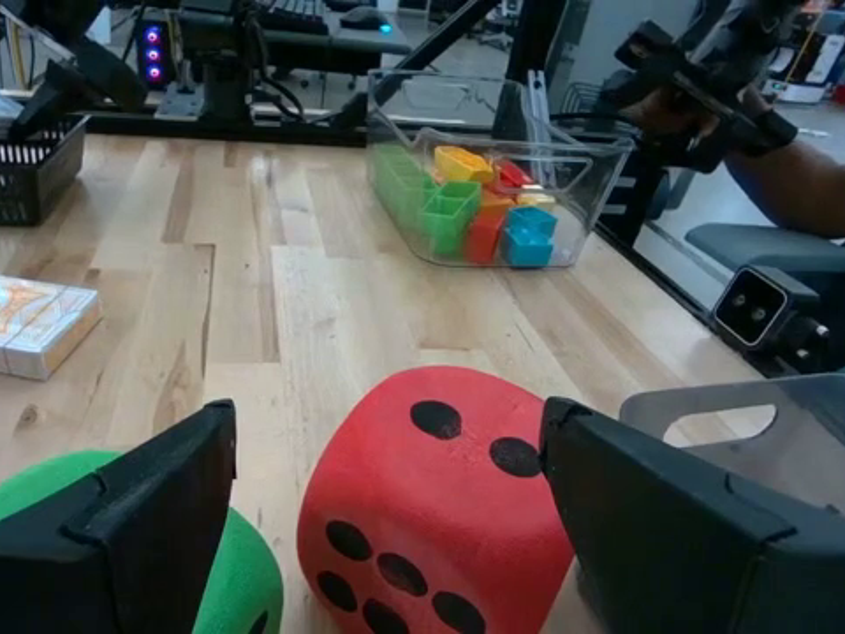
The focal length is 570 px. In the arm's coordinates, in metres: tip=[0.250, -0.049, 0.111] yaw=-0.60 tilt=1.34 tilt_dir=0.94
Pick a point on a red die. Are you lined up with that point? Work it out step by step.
Red die: at (435, 548)
Spot straight below the gripper: below the image
Offset right in the image ≈ 0.021 m
Offset up in the image ≈ 0.015 m
Image right, in the arm's axes = (cos(yaw), sin(yaw)) = (cos(-0.60), sin(-0.60)) = (0.825, -0.565)
Image up, in the arm's axes = (-sin(yaw), cos(yaw)) = (0.565, 0.825)
Move = offset right · image right + offset up · image up = 0.021 · (0.825, -0.565) + 0.015 · (0.565, 0.825) = (0.026, 0.001) m
Target = tip + move = (0.250, -0.049) + (0.026, 0.001) = (0.276, -0.048) m
Distance to move = √(0.026² + 0.001²) = 0.026 m
Lined up (within 0.02 m)? 0.026 ≥ 0.02, so no
